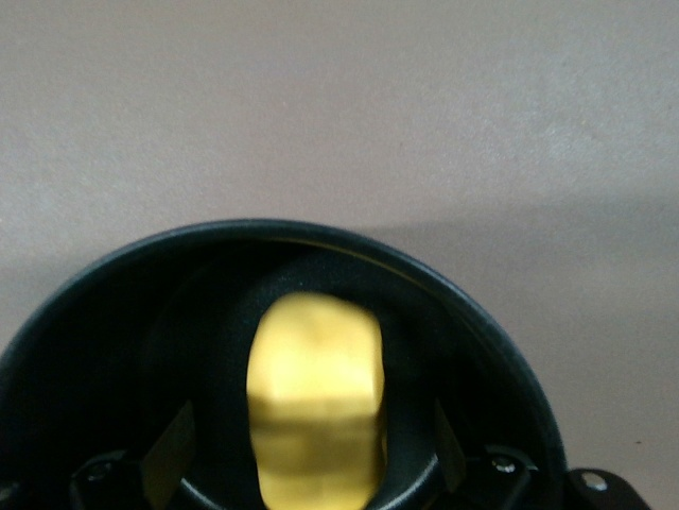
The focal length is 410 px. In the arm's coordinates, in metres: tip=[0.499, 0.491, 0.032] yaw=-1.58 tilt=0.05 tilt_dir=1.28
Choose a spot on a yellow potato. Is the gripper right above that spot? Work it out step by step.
Yellow potato: at (312, 372)
Spot straight below the gripper: (314, 406)
Offset right in the picture ≈ 0.001 m
Offset up in the picture ≈ 0.020 m
Picture right, in the arm's axes = (cos(yaw), sin(yaw)) = (cos(-1.58), sin(-1.58)) = (-0.009, -1.000)
Picture up, in the arm's axes = (-sin(yaw), cos(yaw)) = (1.000, -0.009)
Move = offset right * picture right + offset up * picture up = 0.001 * (-0.009, -1.000) + 0.020 * (1.000, -0.009) = (0.020, -0.001) m
Target = tip + move = (0.499, 0.491) + (0.020, -0.001) = (0.519, 0.490) m
Distance to move = sqrt(0.020^2 + (-0.001)^2) = 0.02002 m
Lined up (within 0.02 m)? 0.02002 >= 0.02, so no
